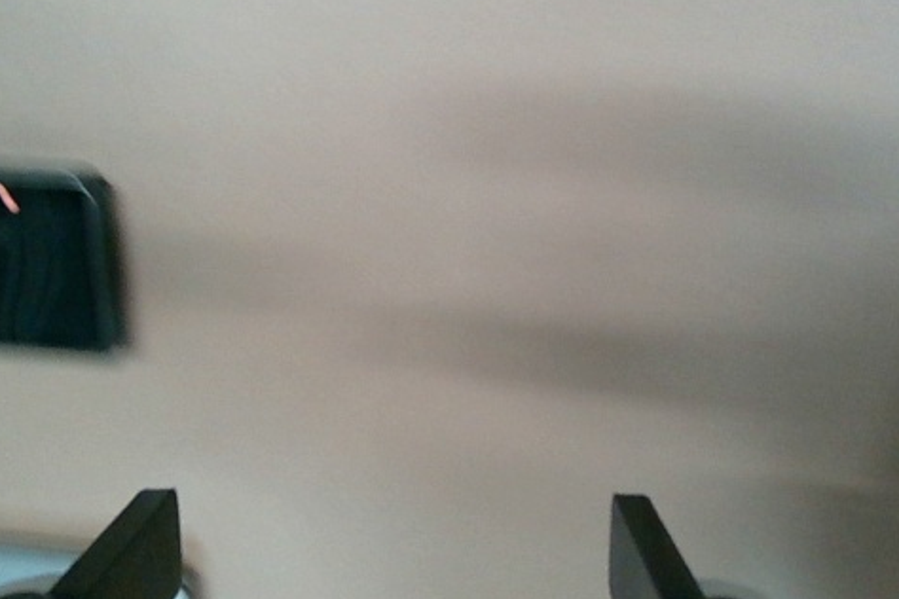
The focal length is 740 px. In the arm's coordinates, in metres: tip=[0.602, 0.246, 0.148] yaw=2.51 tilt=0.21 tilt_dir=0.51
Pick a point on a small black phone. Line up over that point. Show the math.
Small black phone: at (25, 237)
Going straight down, the gripper lands at: (453, 277)
Error right in the picture ≈ -0.182 m
Error up in the picture ≈ 0.017 m
Picture right, in the arm's axes = (cos(yaw), sin(yaw)) = (cos(2.51), sin(2.51)) = (-0.807, 0.590)
Picture up, in the arm's axes = (-sin(yaw), cos(yaw)) = (-0.590, -0.807)
Move = error right × picture right + error up × picture up = -0.182 × (-0.807, 0.590) + 0.017 × (-0.590, -0.807) = (0.137, -0.121) m
Target = tip + move = (0.602, 0.246) + (0.137, -0.121) = (0.739, 0.125) m
Length of the move = √(0.137² + (-0.121)²) = 0.183 m
Already lined up (within 0.02 m)? 0.183 ≥ 0.02, so no
